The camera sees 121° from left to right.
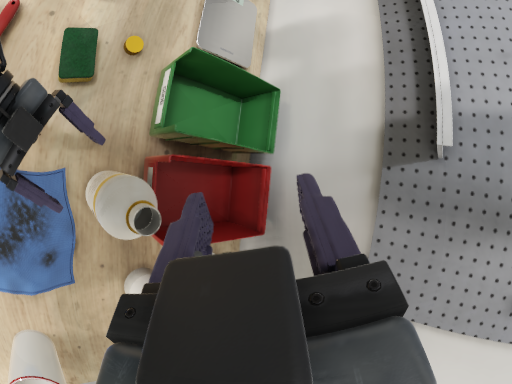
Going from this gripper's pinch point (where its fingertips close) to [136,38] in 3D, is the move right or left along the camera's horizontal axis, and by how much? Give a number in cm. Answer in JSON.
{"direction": "left", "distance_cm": 22.6}

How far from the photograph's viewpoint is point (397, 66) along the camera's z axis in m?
0.353

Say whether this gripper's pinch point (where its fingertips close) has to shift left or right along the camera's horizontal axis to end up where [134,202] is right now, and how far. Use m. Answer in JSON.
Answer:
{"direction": "left", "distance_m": 0.130}

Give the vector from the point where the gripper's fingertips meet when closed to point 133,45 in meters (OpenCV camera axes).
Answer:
(-0.229, -0.282, 0.200)

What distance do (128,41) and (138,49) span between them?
27 millimetres

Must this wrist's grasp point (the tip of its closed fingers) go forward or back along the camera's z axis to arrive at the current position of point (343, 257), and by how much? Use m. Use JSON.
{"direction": "back", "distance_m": 0.073}

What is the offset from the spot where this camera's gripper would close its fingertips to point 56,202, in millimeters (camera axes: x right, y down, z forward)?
(-248, 7, 74)

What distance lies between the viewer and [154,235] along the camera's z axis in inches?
15.31

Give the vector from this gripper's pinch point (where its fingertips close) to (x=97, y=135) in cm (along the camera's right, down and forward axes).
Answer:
(-19.9, -7.8, 9.9)

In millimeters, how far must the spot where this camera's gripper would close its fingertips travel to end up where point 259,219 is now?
370

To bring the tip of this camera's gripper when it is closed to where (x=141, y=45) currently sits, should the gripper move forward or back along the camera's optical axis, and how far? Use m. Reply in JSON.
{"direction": "forward", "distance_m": 0.212}

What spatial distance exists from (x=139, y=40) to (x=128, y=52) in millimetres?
32

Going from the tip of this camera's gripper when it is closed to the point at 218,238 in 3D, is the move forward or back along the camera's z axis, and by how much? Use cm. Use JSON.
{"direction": "forward", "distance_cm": 29.1}

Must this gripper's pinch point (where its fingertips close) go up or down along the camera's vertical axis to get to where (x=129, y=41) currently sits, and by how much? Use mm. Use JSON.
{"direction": "up", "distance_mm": 289}

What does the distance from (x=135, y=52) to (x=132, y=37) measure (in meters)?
0.033

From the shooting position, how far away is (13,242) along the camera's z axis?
0.257 m

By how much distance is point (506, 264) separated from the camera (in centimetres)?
21.6

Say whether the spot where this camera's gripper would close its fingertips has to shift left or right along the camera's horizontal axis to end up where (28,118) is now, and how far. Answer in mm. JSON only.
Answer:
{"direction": "left", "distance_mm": 213}

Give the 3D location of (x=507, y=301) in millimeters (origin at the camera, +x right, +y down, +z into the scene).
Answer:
(394, 172, 202)

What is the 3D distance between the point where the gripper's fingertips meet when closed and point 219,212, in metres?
0.434
